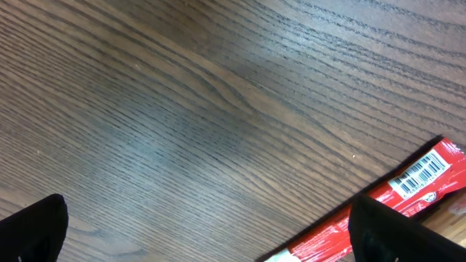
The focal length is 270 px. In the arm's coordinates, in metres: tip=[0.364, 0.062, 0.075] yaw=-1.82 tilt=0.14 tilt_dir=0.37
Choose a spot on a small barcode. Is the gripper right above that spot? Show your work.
Small barcode: at (425, 171)
Where the gripper would land: (213, 124)
Error right in the picture ≈ 0.133 m
Error up in the picture ≈ -0.022 m
Picture right, in the arm's axes = (cos(yaw), sin(yaw)) = (cos(-1.82), sin(-1.82)) = (-0.247, -0.969)
Picture up, in the arm's axes = (-sin(yaw), cos(yaw)) = (0.969, -0.247)
Move = error right * picture right + error up * picture up = 0.133 * (-0.247, -0.969) + (-0.022) * (0.969, -0.247) = (-0.054, -0.123) m
Target = tip + move = (0.364, 0.062) + (-0.054, -0.123) = (0.310, -0.061) m
Length of the move = sqrt((-0.054)^2 + (-0.123)^2) = 0.134 m
Lined up (within 0.02 m)? 0.134 >= 0.02, so no
